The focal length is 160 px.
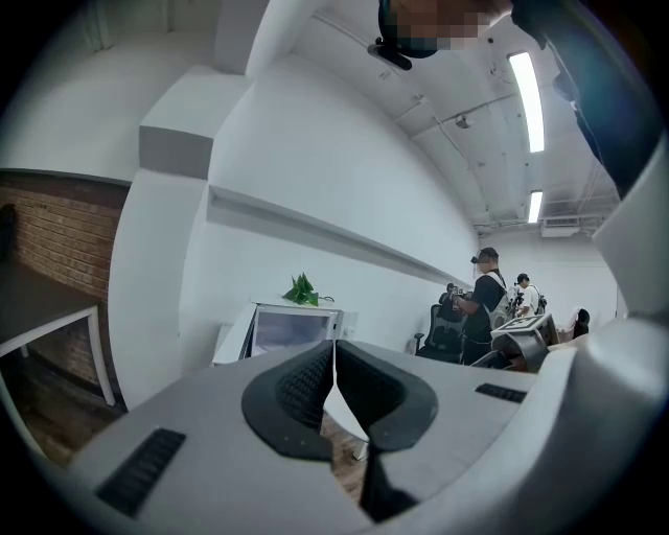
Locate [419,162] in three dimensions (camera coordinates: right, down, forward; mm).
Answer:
(1061, -1294, 1622)

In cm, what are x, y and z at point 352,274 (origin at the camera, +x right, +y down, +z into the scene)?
(14.3, 6.8, 124.1)

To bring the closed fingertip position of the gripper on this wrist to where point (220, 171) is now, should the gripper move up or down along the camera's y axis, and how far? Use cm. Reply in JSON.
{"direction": "up", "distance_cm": 50.2}

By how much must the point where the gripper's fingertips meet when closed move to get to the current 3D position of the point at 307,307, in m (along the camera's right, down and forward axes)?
(-0.105, 0.099, 0.446)

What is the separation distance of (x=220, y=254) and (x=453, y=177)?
319.7 centimetres

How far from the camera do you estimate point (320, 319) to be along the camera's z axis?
2.213ft

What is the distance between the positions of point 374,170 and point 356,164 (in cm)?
19.1

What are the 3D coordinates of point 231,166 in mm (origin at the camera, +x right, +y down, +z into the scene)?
(-504, -486, 614)

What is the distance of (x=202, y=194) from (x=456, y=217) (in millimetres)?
3299

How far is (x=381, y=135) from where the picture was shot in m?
1.232

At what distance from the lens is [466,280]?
272.6cm

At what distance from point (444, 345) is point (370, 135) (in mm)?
2470

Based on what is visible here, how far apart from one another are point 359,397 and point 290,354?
0.049m

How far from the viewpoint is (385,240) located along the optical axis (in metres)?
1.201

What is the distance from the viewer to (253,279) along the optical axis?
83.9 cm

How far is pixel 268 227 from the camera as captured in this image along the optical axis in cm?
87.7

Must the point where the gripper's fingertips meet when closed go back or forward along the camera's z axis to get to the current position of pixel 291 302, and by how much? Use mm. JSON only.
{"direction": "forward", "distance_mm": 474}

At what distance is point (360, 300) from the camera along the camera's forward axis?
128.9cm

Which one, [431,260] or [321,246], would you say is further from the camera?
[431,260]

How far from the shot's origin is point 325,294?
110.7 centimetres

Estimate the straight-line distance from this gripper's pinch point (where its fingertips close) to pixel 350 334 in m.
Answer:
0.547

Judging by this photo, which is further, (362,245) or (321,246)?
(362,245)

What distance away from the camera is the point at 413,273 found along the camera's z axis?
1.743 meters

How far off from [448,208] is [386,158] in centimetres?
159.6

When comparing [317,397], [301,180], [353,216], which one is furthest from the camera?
[353,216]

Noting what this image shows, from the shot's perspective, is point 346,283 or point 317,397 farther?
point 346,283

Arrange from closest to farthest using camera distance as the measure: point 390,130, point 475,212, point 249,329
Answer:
point 249,329
point 390,130
point 475,212
